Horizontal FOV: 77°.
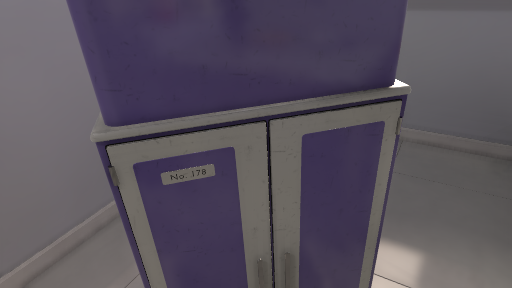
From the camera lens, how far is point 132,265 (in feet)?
4.711

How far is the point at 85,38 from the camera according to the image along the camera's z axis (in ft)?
1.266

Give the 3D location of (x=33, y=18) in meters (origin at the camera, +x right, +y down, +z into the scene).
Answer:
(-0.836, -0.472, 1.202)

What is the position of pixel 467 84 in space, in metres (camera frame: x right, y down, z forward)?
(1.281, -0.360, 1.938)

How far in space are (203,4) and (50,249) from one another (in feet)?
4.895

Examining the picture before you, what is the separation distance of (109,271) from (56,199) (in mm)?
398

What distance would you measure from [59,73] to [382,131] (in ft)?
4.323

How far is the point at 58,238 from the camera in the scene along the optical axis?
1468 mm

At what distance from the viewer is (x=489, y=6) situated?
1725 millimetres

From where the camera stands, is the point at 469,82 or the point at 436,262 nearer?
the point at 436,262

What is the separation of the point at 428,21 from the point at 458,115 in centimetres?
62.3

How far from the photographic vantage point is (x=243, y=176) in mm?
521

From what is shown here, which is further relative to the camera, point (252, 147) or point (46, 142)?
point (46, 142)

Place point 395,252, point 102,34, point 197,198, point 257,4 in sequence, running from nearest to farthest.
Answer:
point 102,34 → point 257,4 → point 197,198 → point 395,252

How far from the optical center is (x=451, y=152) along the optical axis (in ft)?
6.936

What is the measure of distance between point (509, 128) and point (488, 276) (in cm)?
107.0

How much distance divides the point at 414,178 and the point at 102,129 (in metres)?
1.861

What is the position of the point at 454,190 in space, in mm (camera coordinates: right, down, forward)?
(1100, 258, 1772)

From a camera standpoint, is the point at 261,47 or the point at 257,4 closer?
the point at 257,4

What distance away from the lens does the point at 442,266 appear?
1.346 metres

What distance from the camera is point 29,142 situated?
1280 mm

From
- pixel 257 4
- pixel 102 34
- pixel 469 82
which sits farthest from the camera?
pixel 469 82

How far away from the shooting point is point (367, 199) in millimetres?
618
